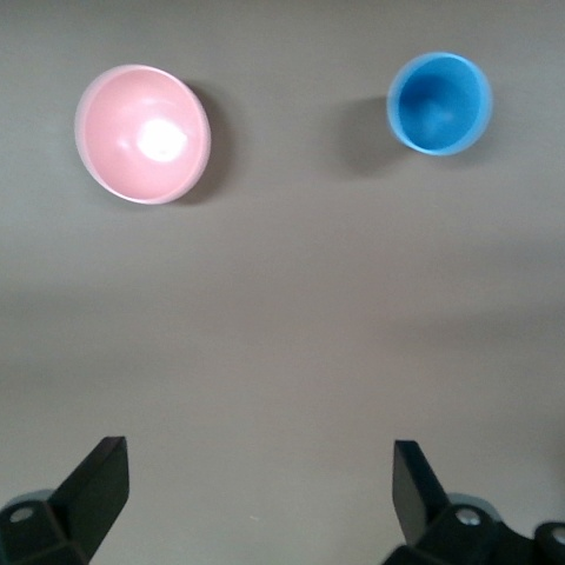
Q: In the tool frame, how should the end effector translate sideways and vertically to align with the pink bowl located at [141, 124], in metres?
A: You'd move 0.156 metres left and 0.197 metres up.
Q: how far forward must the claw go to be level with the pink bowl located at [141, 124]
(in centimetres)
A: It's 36.8 centimetres.
